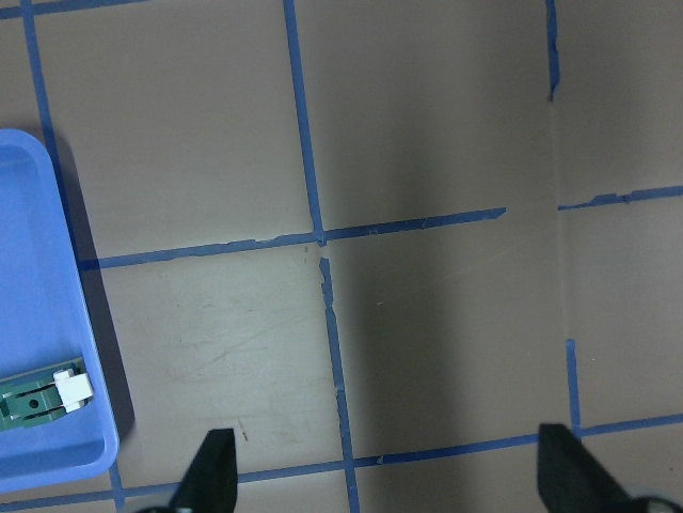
Taking depth into account, what's the distance between point (626, 346) and point (279, 425) (m)? Digits only. 0.372
Report the depth value at point (560, 285). (in m) Digits only. 0.503
Point (625, 426) and point (513, 419): distance (m)? Digits only. 0.125
How far is point (560, 285) away from point (397, 361) (m)? Digits only. 0.182
